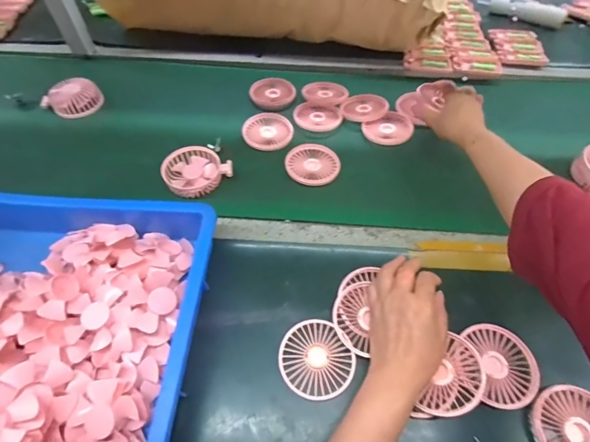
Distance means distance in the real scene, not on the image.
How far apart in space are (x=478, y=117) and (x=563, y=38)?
0.594 m

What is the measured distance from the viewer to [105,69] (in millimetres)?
770

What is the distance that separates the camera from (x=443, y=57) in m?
0.747

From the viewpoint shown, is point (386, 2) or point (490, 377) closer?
point (490, 377)

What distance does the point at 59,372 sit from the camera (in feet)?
1.190

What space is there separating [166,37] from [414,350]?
0.860 metres

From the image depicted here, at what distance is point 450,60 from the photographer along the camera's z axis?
2.436 feet

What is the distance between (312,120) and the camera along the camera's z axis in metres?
0.655

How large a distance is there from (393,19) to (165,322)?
2.252 ft

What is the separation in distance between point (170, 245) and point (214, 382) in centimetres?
18.2

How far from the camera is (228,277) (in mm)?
462

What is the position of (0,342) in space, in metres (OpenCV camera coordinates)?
(-0.311, 0.128, 0.369)

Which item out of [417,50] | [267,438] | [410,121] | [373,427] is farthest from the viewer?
[417,50]

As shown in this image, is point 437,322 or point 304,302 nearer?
point 437,322

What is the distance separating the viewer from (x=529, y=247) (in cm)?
36.4

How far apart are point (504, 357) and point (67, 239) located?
57.4 cm

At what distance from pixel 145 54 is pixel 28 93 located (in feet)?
0.826

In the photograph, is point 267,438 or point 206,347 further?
point 206,347

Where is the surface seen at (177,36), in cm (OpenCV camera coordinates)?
(-28.2, -44.1, 83.7)

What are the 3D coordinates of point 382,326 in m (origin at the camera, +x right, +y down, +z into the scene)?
(0.096, 0.117, 0.387)

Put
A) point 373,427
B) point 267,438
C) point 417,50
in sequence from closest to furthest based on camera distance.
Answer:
point 373,427, point 267,438, point 417,50

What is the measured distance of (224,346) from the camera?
42.7 cm

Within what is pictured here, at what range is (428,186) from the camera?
656 millimetres
